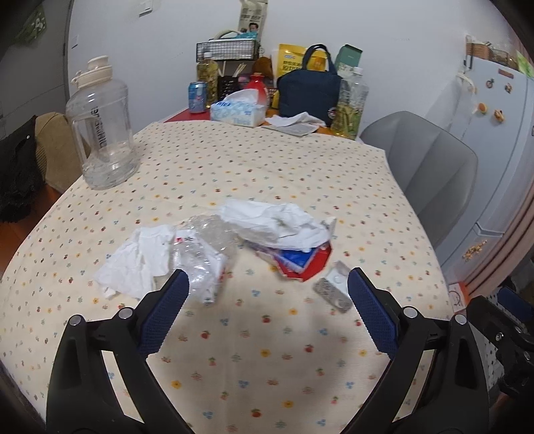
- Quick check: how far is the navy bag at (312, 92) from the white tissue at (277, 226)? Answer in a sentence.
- A straight line from the navy bag at (312, 92) to the white tissue at (277, 226) would be 0.558 metres long.
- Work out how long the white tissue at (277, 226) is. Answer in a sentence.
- The longest side of the white tissue at (277, 226) is approximately 0.107 metres.
